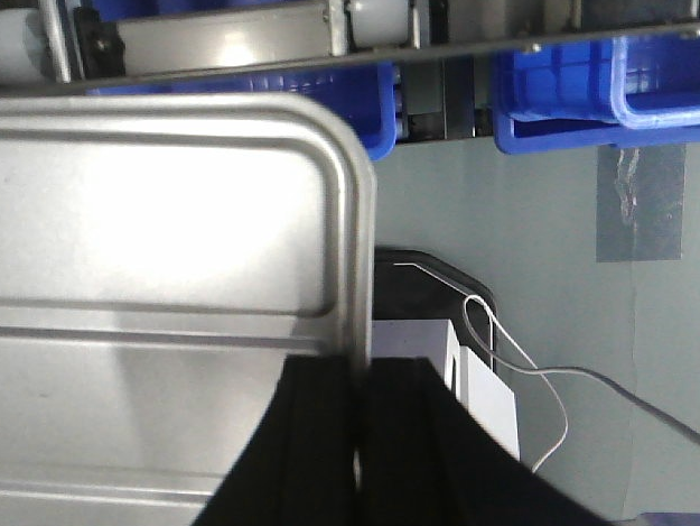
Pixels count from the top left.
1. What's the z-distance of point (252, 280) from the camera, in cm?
About 12.4 centimetres
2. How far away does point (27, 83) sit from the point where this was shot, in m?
About 0.250 metres
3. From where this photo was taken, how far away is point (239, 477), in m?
About 0.080 metres
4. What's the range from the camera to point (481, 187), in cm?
About 96.1 centimetres
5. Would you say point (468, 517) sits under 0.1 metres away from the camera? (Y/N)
Y
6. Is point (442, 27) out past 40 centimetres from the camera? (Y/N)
N
